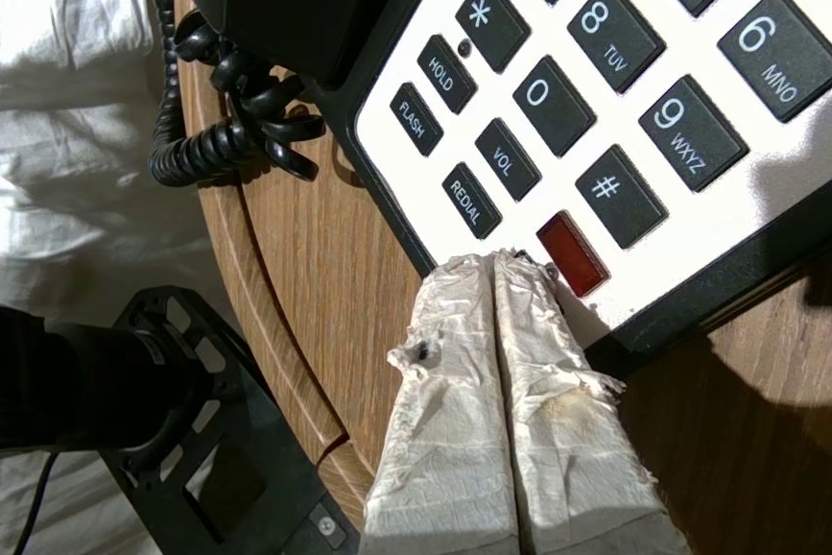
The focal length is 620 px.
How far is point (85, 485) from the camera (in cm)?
69.8
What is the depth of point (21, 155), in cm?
38.4
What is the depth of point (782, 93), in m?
0.09
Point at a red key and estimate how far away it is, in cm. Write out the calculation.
Pixel: (573, 252)
Endpoints: (549, 220), (595, 288)
Apparent size = √((595 - 549)² + (288 - 220)²) = 82 px
Actual size ≈ 1.6 cm
Depth = focal length × actual size / apparent size = 620 × 1.6 / 82 = 12.1 cm
